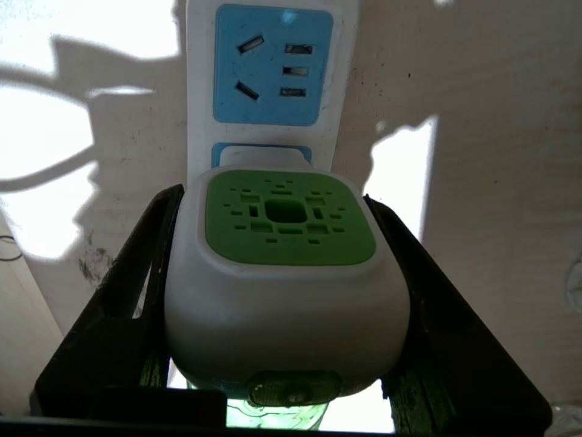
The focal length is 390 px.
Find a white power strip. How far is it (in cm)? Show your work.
Position in the image: (211, 132)
Endpoints: (187, 91), (344, 91)
Apparent size = 344 - 187 = 157 px
Actual size: about 6.1 cm
Distance = focal length * actual size / apparent size = 390 * 6.1 / 157 = 15.2 cm
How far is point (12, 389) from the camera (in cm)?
138.1
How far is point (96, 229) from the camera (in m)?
0.193
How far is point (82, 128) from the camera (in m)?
0.166
